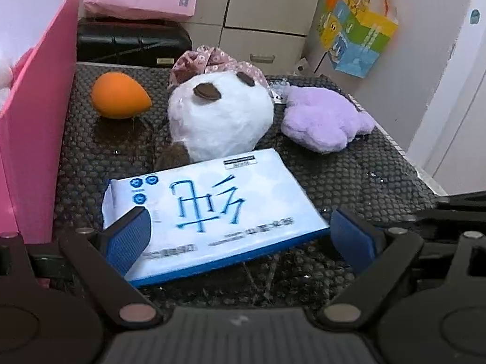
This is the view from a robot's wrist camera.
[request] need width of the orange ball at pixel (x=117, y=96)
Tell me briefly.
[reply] 4 cm wide.
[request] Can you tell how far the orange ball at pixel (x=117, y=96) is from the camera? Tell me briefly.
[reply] 27 cm from the camera.
